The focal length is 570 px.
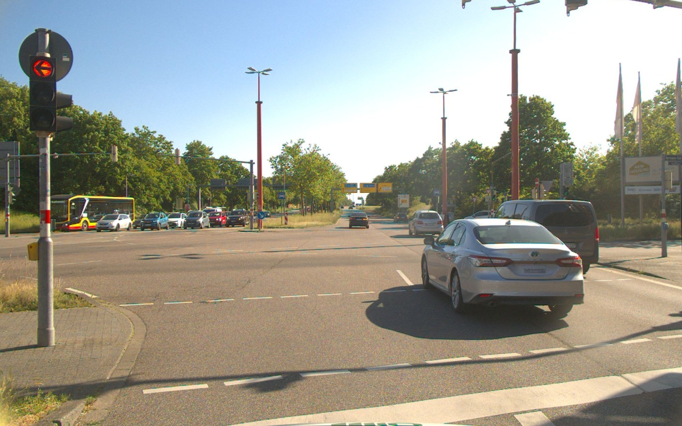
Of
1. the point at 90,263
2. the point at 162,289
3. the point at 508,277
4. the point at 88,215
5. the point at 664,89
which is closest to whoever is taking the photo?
the point at 508,277

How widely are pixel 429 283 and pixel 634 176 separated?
28284 mm

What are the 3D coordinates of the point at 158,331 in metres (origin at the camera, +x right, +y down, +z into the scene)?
(-2.45, 1.52, 7.49)

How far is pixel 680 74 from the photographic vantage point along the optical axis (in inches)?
1351

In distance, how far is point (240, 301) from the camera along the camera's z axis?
401 inches

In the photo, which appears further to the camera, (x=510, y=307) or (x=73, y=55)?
(x=510, y=307)

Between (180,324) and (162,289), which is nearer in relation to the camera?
(180,324)

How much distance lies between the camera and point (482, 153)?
72.8 metres

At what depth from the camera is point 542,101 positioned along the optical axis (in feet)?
217

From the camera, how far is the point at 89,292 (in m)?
11.1

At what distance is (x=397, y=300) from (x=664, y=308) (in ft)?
14.6

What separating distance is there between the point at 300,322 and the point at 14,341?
141 inches

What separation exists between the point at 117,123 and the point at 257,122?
84.4 ft

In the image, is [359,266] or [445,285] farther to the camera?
[359,266]

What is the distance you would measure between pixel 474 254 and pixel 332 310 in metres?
2.43

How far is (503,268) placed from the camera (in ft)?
25.9

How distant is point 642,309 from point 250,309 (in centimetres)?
645

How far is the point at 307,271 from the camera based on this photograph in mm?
14937

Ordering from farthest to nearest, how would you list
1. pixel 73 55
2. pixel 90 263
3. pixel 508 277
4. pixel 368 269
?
pixel 90 263 → pixel 368 269 → pixel 508 277 → pixel 73 55

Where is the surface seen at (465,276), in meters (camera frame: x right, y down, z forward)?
(1.79, 0.96, 8.60)

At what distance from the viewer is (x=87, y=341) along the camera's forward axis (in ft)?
22.7

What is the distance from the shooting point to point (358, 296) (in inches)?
424

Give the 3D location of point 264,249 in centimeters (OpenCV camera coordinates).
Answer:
(-331, 152, 2300)
